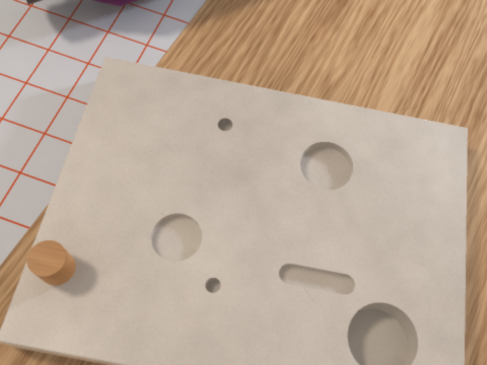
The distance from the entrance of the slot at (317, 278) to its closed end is 0.4cm.
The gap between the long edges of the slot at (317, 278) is 1.0cm.
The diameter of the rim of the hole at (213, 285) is 0.7cm.
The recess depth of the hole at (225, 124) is 0.6cm.
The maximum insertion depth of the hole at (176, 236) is 0.4cm.
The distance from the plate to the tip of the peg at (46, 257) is 1.6cm.
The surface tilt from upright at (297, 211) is 90°.
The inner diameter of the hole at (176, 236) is 2.4cm.
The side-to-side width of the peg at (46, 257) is 1.6cm.
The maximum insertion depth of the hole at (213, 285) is 0.5cm.
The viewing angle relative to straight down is 24°.
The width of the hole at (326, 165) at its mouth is 2.7cm.
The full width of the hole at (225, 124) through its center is 0.8cm.
